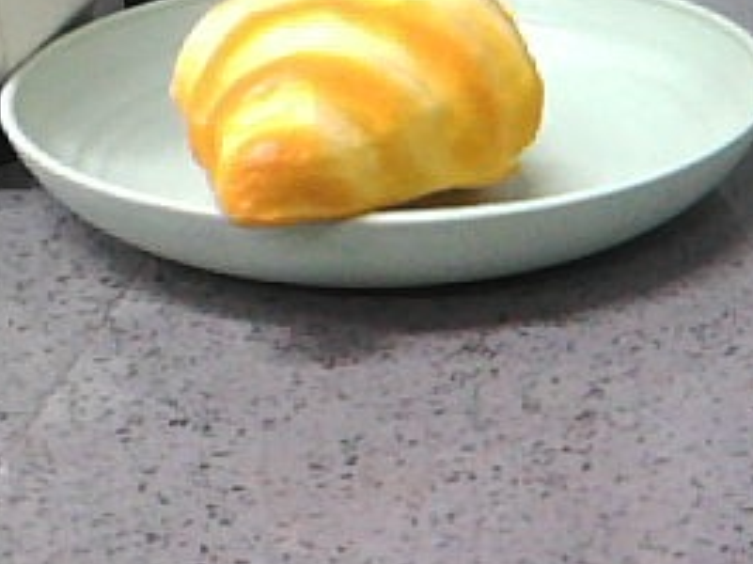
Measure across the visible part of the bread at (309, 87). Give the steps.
Actual span ~ 7.6 cm
Endpoints: (185, 116), (524, 40)
Span in pixels = sqrt((524 - 185)**2 + (116 - 40)**2) = 347 px
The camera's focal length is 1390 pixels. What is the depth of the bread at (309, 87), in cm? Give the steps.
Depth = focal length * actual span / span in pixels = 1390 * 7.6 / 347 = 30.4 cm
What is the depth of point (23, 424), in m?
0.27
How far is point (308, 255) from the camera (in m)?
0.28
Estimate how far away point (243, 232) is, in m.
0.28
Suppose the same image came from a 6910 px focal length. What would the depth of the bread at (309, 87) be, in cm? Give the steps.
Depth = focal length * actual span / span in pixels = 6910 * 7.6 / 347 = 151.3 cm
